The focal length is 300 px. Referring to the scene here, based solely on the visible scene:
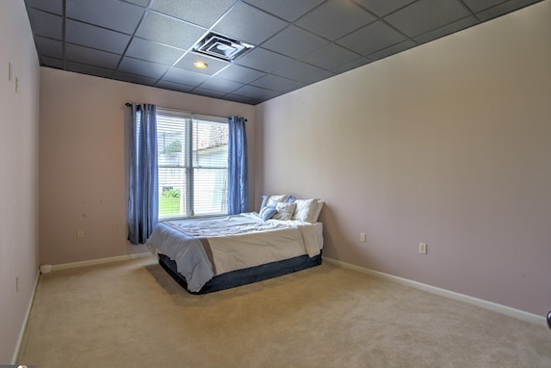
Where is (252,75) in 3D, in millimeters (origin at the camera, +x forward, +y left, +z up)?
(4190, 327, 1544)

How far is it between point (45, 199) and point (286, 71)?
3617mm

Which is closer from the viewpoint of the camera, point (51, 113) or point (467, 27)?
point (467, 27)

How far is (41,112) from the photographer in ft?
12.7

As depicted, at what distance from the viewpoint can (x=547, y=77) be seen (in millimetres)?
2389

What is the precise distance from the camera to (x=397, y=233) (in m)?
3.47

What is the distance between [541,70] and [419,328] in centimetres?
237

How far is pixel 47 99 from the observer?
391 cm

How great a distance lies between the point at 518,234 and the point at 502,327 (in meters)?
0.80

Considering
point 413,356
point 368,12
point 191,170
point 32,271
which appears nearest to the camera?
point 413,356

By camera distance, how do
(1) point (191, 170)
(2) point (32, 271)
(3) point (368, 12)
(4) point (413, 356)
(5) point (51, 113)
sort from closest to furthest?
1. (4) point (413, 356)
2. (3) point (368, 12)
3. (2) point (32, 271)
4. (5) point (51, 113)
5. (1) point (191, 170)

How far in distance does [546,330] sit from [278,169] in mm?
3907

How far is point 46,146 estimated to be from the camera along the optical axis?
392cm

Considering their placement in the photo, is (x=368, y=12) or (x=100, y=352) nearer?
(x=100, y=352)

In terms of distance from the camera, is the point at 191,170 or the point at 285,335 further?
the point at 191,170

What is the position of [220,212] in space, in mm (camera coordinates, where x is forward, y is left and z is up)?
(5513, 1016, -525)

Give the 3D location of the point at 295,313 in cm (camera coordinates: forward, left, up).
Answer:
(267, -18, -116)

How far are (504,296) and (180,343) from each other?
2822 mm

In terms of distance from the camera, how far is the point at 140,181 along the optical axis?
4528mm

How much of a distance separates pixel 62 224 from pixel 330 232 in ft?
12.0

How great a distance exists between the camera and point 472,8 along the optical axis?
2504 millimetres

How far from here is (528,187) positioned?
2.52m

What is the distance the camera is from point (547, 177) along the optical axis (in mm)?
2413
